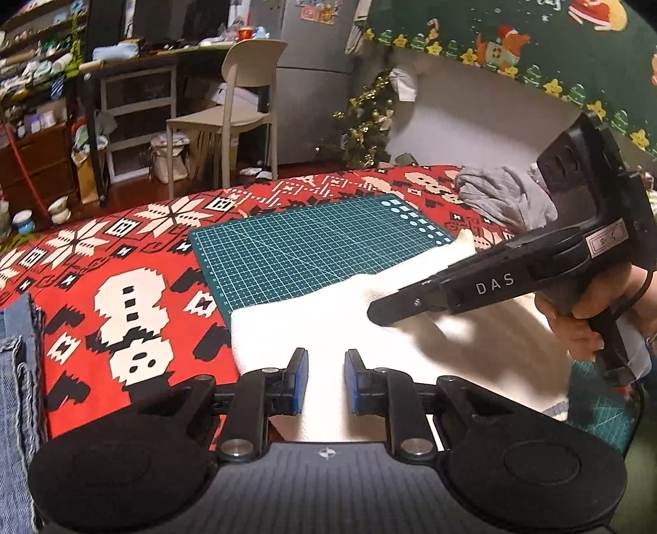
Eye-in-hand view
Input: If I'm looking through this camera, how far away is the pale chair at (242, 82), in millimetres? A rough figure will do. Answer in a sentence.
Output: In camera coordinates, the pale chair at (242, 82) has a depth of 857 millimeters.
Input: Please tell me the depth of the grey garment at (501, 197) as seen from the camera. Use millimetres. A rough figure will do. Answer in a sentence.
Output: The depth of the grey garment at (501, 197) is 436 millimeters.
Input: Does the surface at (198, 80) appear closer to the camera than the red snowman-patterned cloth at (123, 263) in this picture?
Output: No
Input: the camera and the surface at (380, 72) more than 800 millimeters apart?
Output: Yes
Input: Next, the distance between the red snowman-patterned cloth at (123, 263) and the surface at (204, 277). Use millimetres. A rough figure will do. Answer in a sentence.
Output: The distance separating the red snowman-patterned cloth at (123, 263) and the surface at (204, 277) is roughly 92 millimeters.
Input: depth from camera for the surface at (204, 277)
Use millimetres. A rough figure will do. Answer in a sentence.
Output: The surface at (204, 277) appears at a camera distance of 256 millimeters.
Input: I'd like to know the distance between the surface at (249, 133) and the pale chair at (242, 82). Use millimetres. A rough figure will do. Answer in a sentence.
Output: The Euclidean distance from the surface at (249, 133) to the pale chair at (242, 82) measures 736 millimeters.
